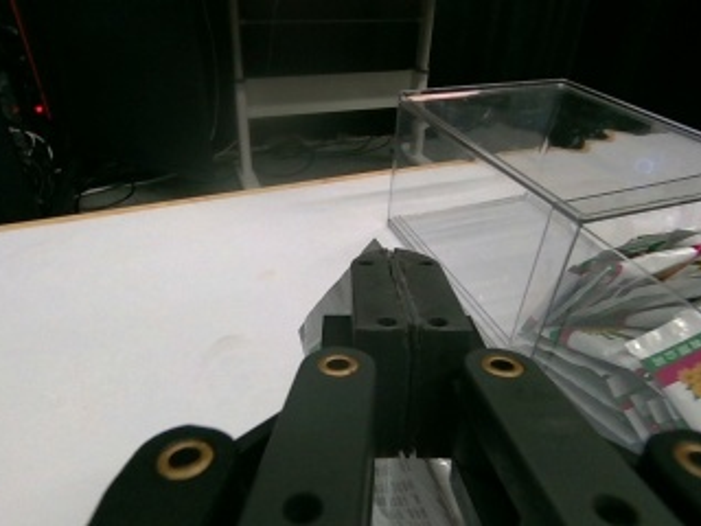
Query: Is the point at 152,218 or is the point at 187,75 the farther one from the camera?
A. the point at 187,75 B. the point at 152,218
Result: A
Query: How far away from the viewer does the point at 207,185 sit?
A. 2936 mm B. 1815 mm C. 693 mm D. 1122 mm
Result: B
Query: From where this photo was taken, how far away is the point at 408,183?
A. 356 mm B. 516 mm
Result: A
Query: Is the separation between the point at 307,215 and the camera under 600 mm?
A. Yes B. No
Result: A
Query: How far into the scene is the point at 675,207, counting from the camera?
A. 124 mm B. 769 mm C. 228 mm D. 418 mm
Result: C
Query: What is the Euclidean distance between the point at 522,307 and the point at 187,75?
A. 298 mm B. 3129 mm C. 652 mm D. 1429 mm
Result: D
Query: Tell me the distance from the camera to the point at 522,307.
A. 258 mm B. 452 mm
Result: A
